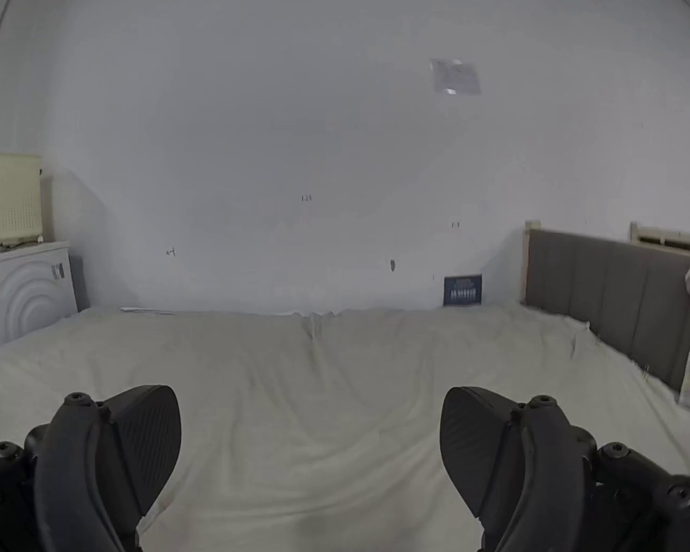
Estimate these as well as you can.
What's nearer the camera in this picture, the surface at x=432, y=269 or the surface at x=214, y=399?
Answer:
The surface at x=214, y=399.
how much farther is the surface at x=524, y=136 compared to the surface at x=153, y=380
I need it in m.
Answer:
0.494 meters.
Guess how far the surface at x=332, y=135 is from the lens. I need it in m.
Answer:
1.121 meters.
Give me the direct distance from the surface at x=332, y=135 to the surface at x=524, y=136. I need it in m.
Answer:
0.863 meters.
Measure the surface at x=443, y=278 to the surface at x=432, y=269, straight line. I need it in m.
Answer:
0.064 meters.
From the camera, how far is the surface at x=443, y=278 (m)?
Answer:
1.237 meters.
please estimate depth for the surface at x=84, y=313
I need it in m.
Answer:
1.009 meters.
